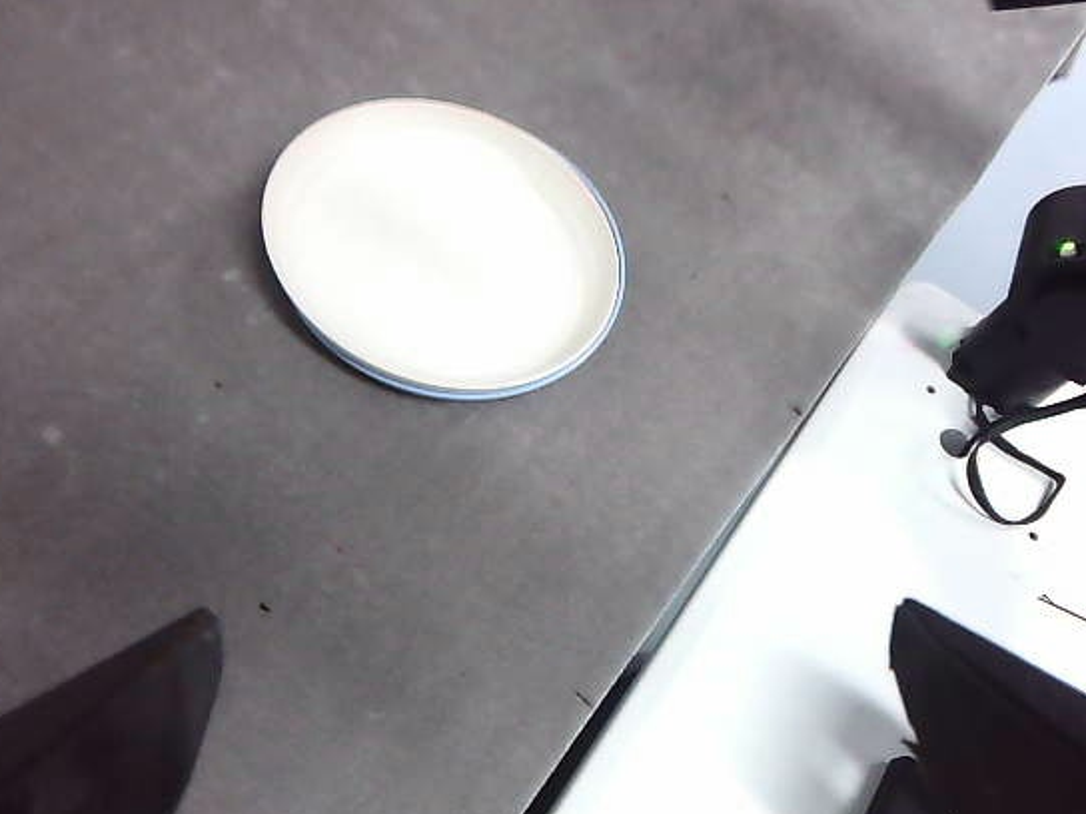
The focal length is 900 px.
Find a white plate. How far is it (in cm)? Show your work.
Pixel: (442, 244)
Edge pixels: (274, 168), (608, 335)
Apparent span = sqrt((608 - 274)^2 + (335 - 168)^2) = 373 px
Actual span ≈ 21.3 cm
Distance = focal length * actual span / apparent span = 900 * 21.3 / 373 = 51.4 cm
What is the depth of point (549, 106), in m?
0.62
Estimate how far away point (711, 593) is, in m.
0.49
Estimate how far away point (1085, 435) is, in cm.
58.8
